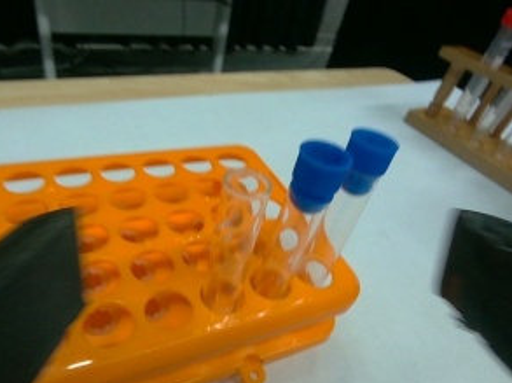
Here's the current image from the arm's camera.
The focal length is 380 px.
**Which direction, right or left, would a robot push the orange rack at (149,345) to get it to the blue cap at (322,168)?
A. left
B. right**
B

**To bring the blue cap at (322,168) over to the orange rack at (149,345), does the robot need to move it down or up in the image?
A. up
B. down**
B

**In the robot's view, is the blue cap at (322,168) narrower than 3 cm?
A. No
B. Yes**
B

